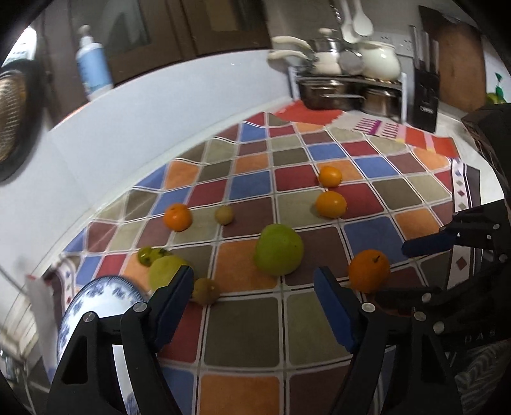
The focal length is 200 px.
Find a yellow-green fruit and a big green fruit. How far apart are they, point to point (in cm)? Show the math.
Yellow-green fruit: at (163, 268), depth ≈ 17.3 cm
Big green fruit: at (279, 248), depth ≈ 17.0 cm
Difference in the image plane ≈ 11.2 cm
Depth difference = 17.3 − 17.0 = 0.3 cm
Distance = √(difference in the image plane² + depth difference²) = √(11.2² + 0.3²) = 11.2 cm
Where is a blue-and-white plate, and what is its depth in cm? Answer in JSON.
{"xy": [107, 296], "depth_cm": 20.0}
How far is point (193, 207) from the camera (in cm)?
31.3
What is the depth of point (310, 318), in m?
0.15
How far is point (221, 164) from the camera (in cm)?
40.6
